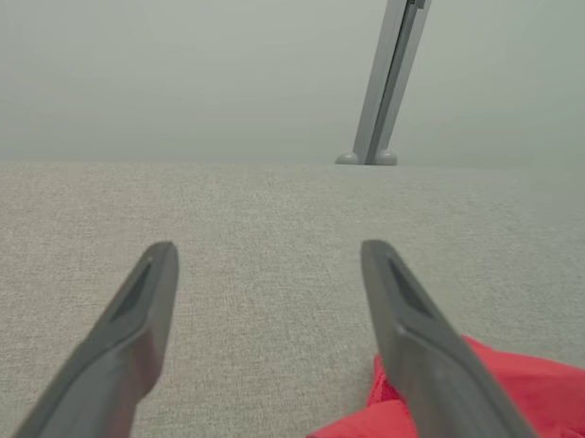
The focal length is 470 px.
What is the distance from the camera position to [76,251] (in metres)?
0.29

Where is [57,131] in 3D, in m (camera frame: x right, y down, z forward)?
(-0.327, -0.120, 0.635)

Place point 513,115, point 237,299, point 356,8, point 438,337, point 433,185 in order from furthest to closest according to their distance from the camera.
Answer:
point 513,115 > point 356,8 > point 433,185 > point 237,299 > point 438,337

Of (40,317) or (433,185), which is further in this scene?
(433,185)

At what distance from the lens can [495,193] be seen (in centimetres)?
43.7

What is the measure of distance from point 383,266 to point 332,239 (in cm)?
23.6

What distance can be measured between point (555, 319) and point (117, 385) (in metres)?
0.29

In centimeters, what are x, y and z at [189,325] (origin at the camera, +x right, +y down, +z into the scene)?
(-5.4, 5.7, 25.0)

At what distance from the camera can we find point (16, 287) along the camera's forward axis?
0.852 feet

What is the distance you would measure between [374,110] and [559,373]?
57.5 centimetres

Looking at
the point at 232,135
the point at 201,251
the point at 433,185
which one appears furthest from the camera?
the point at 232,135

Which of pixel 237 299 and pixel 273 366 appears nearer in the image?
pixel 273 366

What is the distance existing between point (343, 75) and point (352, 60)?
0.02 metres

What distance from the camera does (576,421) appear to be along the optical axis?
0.20 meters

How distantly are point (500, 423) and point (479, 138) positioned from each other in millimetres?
821

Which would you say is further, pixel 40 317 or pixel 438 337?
pixel 40 317

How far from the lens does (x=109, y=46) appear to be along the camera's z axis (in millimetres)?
584

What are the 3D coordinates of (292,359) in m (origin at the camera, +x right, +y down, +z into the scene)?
(0.000, 0.071, 0.240)

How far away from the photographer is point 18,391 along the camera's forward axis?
0.21 meters

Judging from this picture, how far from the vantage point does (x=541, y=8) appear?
688mm

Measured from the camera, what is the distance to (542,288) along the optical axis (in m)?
0.32

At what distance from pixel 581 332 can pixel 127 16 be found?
1.877 ft

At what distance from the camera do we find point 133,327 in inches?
3.16
